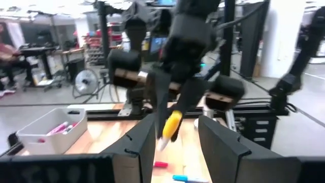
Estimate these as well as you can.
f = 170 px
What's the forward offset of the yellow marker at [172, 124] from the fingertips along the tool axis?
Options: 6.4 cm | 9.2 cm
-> 6.4 cm
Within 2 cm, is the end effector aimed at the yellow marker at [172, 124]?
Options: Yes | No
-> No
